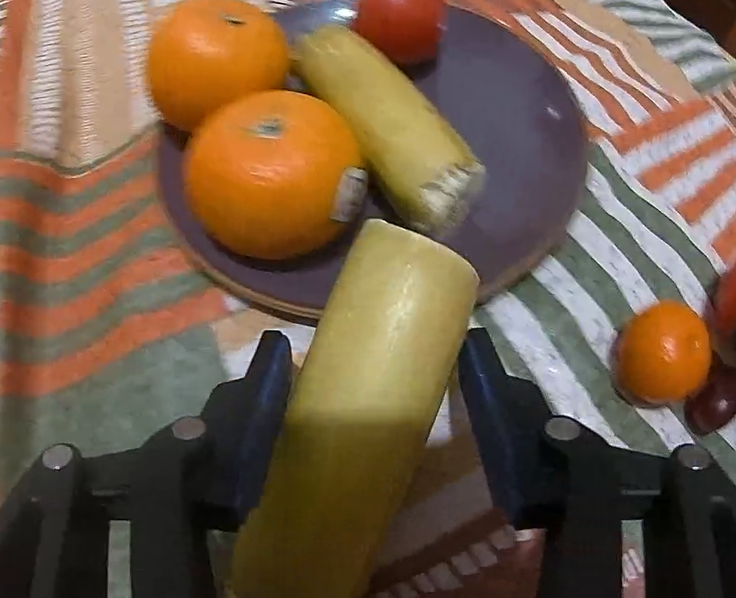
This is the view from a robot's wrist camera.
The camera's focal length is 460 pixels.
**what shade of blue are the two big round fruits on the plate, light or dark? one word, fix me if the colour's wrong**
Orange

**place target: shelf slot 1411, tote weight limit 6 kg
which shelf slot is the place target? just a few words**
Shelf slot 1411

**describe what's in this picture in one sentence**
A black two-fingered gripper is around a yellow-green cylindrical piece, in front of a dark purple plate holding two orange citrus fruits, a similar yellow-green piece and a red round item, with more small round produce to the right on a patterned cloth.

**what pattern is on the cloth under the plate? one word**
Stripes

**Estimate the distance between the camera and the purple plate @ (496, 101). I need it in centimeters.**
~19.8 cm

